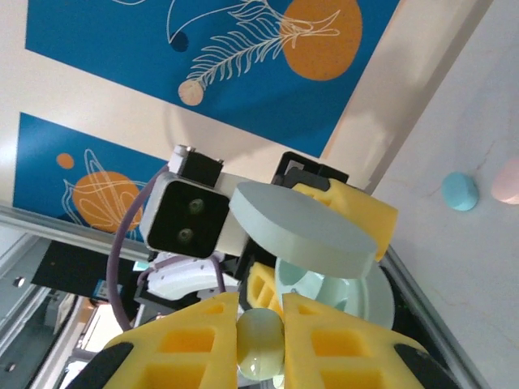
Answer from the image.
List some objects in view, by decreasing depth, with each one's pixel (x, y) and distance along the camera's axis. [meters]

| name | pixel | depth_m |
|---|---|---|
| blue botanical poster | [62, 173] | 0.699 |
| blue botanical poster | [285, 72] | 0.627 |
| blue egg | [460, 191] | 0.446 |
| pink egg | [505, 186] | 0.399 |

